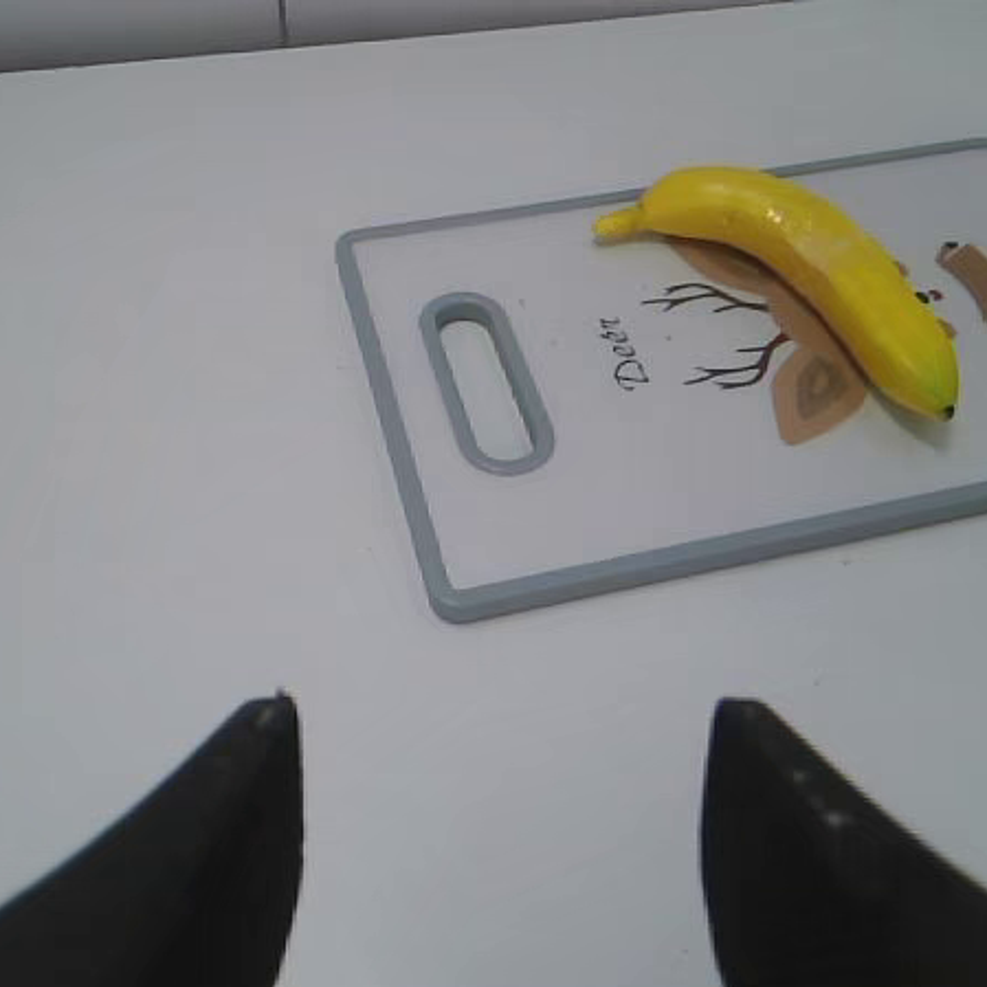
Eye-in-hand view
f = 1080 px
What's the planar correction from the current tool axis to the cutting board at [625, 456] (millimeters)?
54 mm to the right; 66 mm down.
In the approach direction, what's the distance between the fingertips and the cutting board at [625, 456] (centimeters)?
31.6 cm.
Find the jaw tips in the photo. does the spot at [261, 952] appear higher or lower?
Lower.
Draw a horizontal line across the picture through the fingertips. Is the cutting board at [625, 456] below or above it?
Above.
